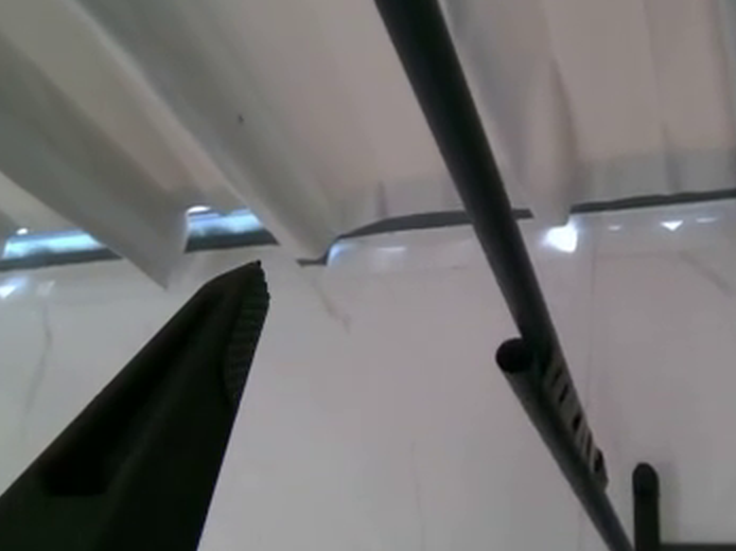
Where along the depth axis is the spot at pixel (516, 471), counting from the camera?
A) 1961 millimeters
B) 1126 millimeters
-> B
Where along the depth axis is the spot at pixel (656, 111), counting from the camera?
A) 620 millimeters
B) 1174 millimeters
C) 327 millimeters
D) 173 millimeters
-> B
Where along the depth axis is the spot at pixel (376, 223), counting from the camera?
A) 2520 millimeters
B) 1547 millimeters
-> B
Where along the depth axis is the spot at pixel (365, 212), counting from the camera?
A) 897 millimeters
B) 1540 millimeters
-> B
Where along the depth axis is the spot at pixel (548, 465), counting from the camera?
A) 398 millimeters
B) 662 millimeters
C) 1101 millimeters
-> C
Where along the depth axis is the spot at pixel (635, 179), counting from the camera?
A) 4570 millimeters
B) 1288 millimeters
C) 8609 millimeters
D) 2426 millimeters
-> B
